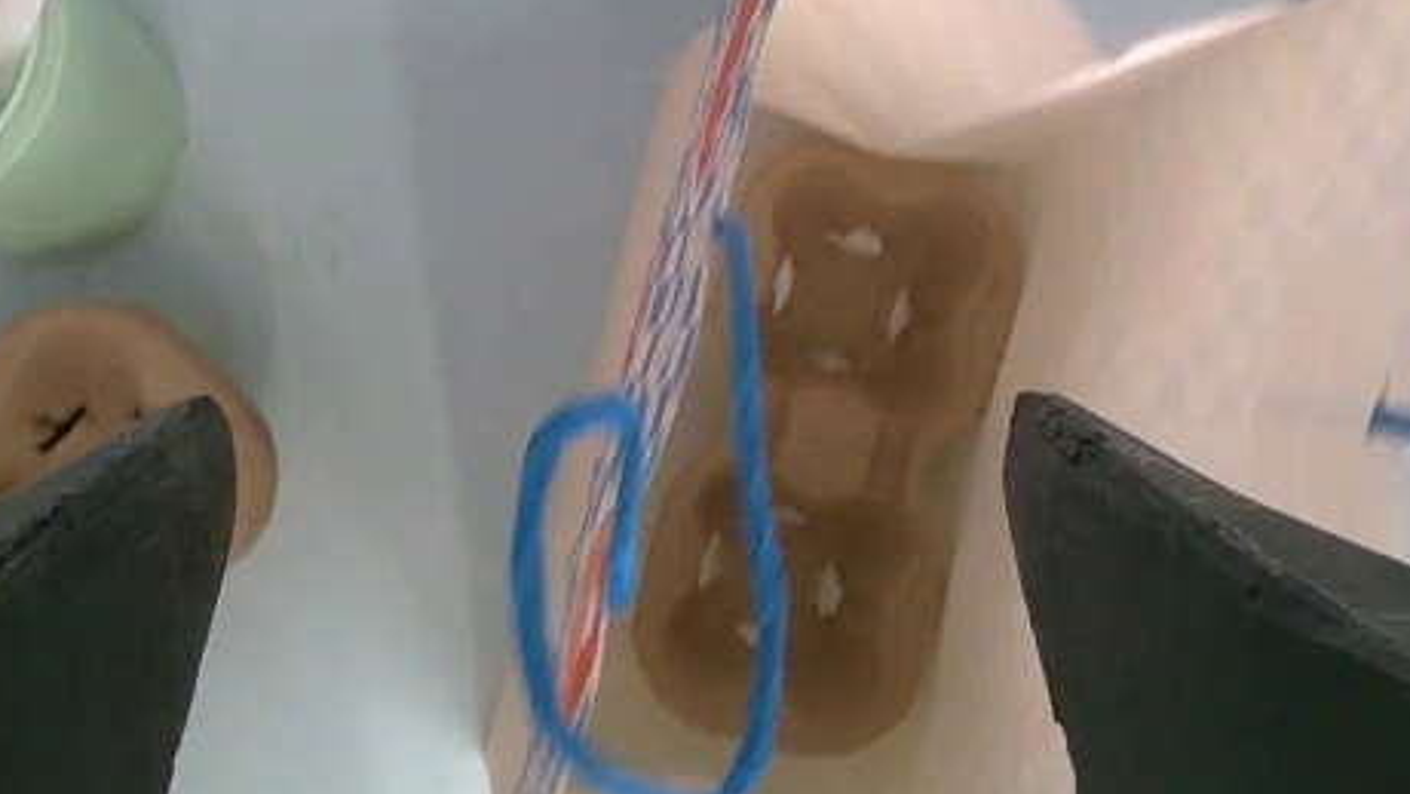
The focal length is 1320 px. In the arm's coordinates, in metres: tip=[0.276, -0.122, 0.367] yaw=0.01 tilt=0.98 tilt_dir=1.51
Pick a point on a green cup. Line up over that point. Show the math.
Green cup: at (59, 176)
Spot straight below the gripper: (542, 403)
Error right in the picture ≈ -0.148 m
Error up in the picture ≈ 0.070 m
Picture right, in the arm's axes = (cos(yaw), sin(yaw)) = (cos(0.01), sin(0.01)) = (1.000, 0.010)
Picture up, in the arm's axes = (-sin(yaw), cos(yaw)) = (-0.010, 1.000)
Move = error right × picture right + error up × picture up = -0.148 × (1.000, 0.010) + 0.070 × (-0.010, 1.000) = (-0.149, 0.069) m
New position = tip + move = (0.276, -0.122) + (-0.149, 0.069) = (0.127, -0.053) m
Length of the move = √((-0.149)² + 0.069²) = 0.164 m
Lined up to begin with (within 0.02 m)? 0.164 ≥ 0.02, so no
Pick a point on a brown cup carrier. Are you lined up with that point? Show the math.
Brown cup carrier: at (881, 231)
Spot straight below the gripper: (542, 403)
Error right in the picture ≈ 0.131 m
Error up in the picture ≈ 0.065 m
Picture right, in the arm's axes = (cos(yaw), sin(yaw)) = (cos(0.01), sin(0.01)) = (1.000, 0.010)
Picture up, in the arm's axes = (-sin(yaw), cos(yaw)) = (-0.010, 1.000)
Move = error right × picture right + error up × picture up = 0.131 × (1.000, 0.010) + 0.065 × (-0.010, 1.000) = (0.130, 0.066) m
New position = tip + move = (0.276, -0.122) + (0.130, 0.066) = (0.406, -0.056) m
Length of the move = √(0.130² + 0.066²) = 0.146 m
Lined up (within 0.02 m)? 0.146 ≥ 0.02, so no
